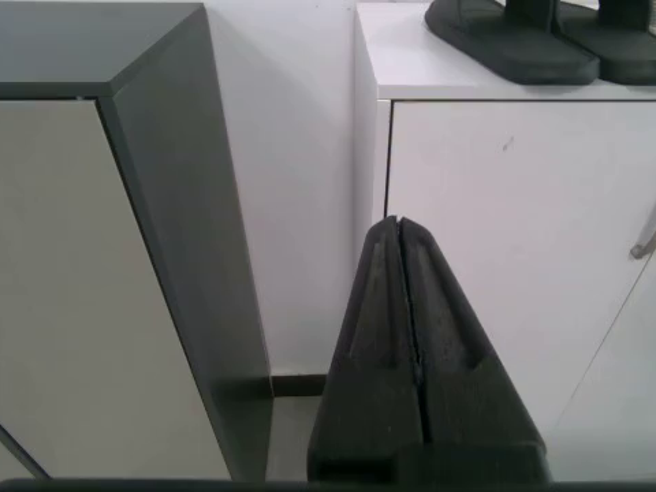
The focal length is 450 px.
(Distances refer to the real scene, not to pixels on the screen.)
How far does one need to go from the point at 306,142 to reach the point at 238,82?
0.397 feet

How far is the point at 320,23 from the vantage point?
0.560 m

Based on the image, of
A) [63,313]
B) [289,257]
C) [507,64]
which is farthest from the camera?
[289,257]

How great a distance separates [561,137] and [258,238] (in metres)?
0.500

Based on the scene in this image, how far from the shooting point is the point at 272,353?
92.3 cm

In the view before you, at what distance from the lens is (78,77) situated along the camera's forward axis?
351 millimetres

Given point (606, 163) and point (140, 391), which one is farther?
point (140, 391)

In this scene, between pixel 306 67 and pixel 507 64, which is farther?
pixel 306 67

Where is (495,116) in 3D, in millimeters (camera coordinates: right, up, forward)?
(132, 101, 340)

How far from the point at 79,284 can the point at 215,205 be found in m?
0.201

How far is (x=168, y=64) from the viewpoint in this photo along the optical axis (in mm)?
447

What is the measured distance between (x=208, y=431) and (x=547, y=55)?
22.10 inches

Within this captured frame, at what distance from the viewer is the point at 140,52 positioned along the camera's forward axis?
1.287ft

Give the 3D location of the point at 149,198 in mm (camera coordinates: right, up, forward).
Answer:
(-154, 41, 398)

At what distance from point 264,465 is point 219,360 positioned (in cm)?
33.6

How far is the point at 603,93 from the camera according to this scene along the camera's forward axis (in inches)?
13.11

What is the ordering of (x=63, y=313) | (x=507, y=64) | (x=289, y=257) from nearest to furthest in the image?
(x=507, y=64), (x=63, y=313), (x=289, y=257)

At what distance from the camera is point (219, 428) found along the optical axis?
1.930 ft

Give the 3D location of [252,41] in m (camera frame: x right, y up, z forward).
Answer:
(-0.095, 0.259, 0.574)

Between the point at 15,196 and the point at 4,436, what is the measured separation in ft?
1.192

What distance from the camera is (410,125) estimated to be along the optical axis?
1.133 feet

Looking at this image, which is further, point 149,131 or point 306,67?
point 306,67

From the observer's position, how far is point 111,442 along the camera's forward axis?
584 millimetres
